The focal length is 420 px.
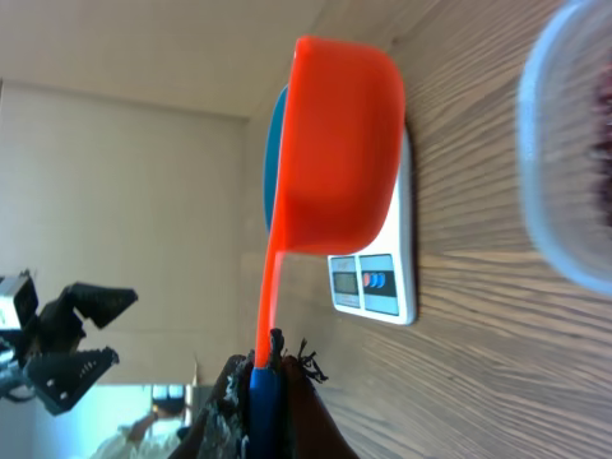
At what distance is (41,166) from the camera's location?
3.249 feet

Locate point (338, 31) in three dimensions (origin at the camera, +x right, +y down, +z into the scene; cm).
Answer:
(4.5, -28.2, 59.0)

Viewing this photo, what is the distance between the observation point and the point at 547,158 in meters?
0.17

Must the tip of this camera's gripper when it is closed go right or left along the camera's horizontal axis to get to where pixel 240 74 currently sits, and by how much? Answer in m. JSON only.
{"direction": "left", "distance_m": 0.134}

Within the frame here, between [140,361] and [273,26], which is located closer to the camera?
[273,26]

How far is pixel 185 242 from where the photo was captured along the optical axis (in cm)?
113.7

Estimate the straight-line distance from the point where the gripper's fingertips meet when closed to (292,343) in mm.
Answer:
621

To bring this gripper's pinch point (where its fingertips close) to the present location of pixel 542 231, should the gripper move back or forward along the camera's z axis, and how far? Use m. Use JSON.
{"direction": "forward", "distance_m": 0.073}

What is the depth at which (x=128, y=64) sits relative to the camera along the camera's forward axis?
2.759 ft

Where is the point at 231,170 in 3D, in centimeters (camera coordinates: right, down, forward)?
(-21.4, -16.8, 116.4)

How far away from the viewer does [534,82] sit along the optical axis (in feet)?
0.57

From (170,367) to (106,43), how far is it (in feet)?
2.75

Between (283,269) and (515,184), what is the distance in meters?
0.54

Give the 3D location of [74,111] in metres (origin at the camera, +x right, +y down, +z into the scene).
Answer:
(-0.587, -0.299, 1.003)

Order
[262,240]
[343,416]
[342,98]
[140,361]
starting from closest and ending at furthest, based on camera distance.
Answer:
[342,98], [343,416], [262,240], [140,361]

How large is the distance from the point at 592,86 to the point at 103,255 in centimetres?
110.9

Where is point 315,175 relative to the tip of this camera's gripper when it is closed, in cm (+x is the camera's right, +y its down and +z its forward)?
(0.9, -4.7, -0.1)

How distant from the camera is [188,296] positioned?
1150 mm

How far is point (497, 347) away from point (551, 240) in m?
0.14

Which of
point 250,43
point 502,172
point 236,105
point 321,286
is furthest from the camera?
point 236,105

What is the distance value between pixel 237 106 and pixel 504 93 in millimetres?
844

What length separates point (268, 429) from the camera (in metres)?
0.07

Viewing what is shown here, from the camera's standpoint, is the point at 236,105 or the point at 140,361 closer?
the point at 236,105

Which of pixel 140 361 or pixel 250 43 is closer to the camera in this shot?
pixel 250 43

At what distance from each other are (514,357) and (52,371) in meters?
0.40

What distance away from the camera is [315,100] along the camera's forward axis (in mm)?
93

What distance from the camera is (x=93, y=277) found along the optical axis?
1.06 meters
